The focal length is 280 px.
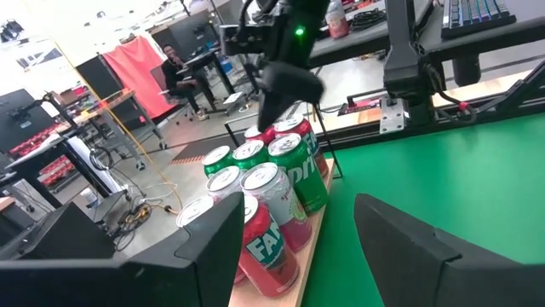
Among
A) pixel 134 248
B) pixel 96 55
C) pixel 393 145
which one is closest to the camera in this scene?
pixel 393 145

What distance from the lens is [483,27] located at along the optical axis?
0.69 meters

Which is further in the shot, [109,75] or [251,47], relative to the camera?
[109,75]

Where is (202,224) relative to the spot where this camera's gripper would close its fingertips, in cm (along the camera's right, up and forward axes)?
(-3.0, 0.0, -3.4)

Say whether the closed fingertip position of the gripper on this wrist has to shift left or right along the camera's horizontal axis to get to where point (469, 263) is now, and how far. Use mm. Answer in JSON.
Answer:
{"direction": "right", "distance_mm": 30}

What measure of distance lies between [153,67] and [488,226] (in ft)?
18.61

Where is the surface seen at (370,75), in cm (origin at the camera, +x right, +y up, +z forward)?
(110.9, 92.8, 317.7)

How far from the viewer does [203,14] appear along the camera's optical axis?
389.4 centimetres

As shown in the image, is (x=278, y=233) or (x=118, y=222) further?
(x=118, y=222)

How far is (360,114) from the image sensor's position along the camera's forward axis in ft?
2.40

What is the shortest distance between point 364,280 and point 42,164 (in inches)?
129.81

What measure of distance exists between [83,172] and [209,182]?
3.29 meters

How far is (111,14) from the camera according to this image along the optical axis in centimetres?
472.9

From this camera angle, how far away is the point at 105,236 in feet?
7.84

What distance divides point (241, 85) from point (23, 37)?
11.321ft

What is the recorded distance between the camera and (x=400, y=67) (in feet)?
1.68

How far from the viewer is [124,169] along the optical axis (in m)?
4.13

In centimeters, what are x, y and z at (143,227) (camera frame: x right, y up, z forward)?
(-122.7, -66.6, 256.1)

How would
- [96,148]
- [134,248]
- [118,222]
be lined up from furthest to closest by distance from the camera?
[96,148] → [118,222] → [134,248]

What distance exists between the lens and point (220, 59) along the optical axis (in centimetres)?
449.0

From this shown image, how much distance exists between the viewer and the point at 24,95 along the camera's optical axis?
8.592 ft

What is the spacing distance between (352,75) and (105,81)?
3.98 meters

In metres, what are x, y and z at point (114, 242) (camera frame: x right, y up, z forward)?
(-1.492, -0.806, 2.545)

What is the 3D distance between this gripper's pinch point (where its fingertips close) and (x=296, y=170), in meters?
0.29

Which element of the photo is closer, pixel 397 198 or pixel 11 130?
pixel 397 198

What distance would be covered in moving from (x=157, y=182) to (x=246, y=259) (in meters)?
3.26

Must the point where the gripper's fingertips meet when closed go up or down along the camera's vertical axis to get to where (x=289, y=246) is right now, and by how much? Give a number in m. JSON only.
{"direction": "down", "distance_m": 0.105}
